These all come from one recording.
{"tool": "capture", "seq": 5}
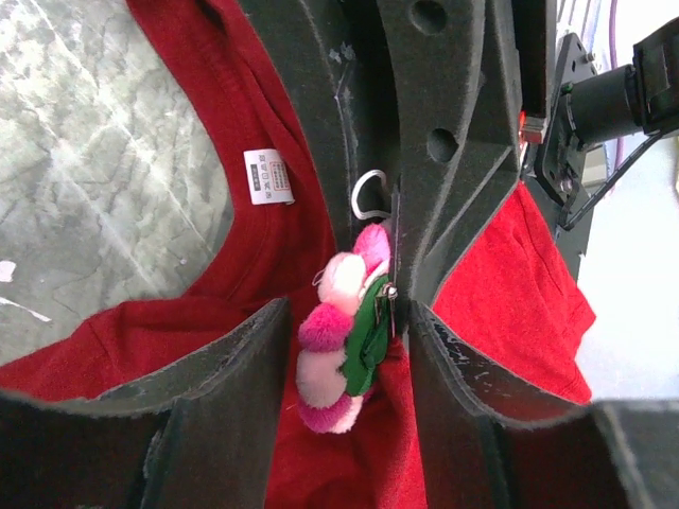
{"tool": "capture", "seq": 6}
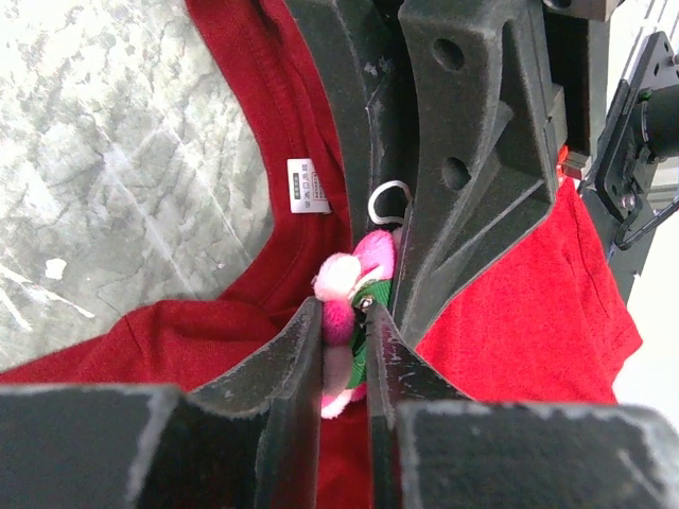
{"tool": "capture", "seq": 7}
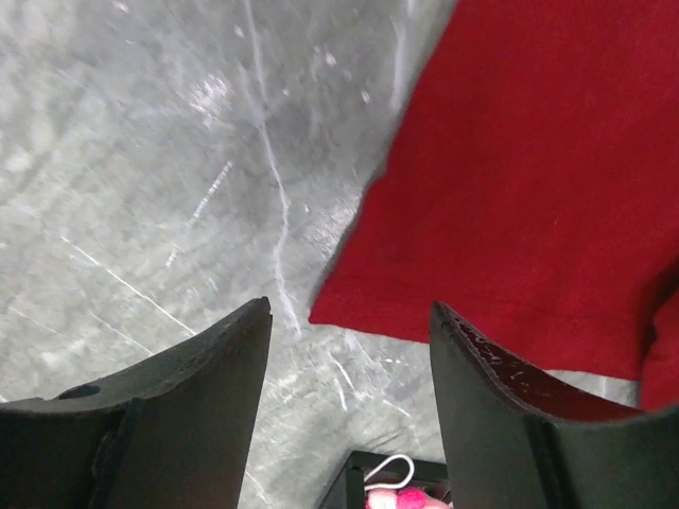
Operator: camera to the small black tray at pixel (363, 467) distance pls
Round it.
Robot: 25 centimetres
